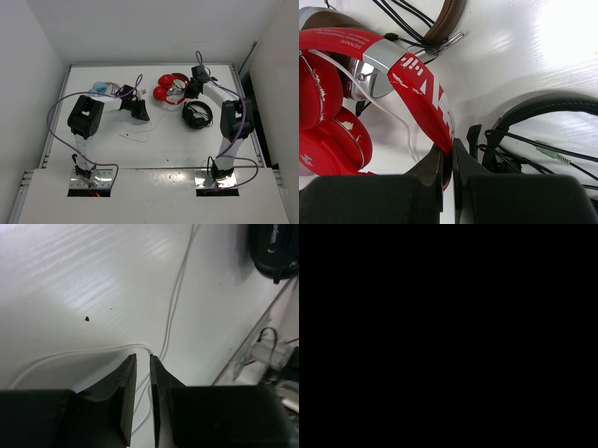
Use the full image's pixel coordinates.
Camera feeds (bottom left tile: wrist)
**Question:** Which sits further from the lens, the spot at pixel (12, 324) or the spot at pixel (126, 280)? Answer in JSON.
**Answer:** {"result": "spot at pixel (126, 280)"}

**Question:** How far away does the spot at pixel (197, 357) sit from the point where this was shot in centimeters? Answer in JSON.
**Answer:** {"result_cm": 27.6}

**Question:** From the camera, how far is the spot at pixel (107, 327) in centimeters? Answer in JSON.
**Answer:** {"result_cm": 13.4}

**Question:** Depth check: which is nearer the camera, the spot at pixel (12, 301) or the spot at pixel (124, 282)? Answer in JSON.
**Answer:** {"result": "spot at pixel (12, 301)"}

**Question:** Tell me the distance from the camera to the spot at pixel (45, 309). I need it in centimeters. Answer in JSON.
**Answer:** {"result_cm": 9.9}

